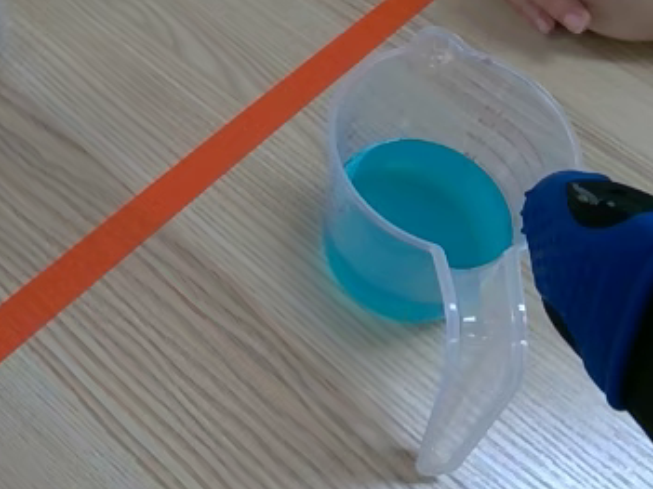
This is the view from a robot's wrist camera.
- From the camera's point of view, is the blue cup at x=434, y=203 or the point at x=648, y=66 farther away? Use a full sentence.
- Checking the point at x=648, y=66 against the blue cup at x=434, y=203, the farther from the camera turns out to be the point at x=648, y=66.
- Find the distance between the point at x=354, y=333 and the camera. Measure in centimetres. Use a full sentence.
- The depth of the point at x=354, y=333 is 31.5 cm.
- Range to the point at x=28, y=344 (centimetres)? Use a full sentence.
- The distance between the lens and the point at x=28, y=344 is 29.4 cm.
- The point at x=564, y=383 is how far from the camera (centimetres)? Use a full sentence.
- From the lens, the point at x=564, y=383 is about 31.6 cm away.
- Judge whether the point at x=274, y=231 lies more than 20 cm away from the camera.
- yes
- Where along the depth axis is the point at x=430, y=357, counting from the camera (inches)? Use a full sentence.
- The estimated depth of the point at x=430, y=357 from the camera is 12.4 in.
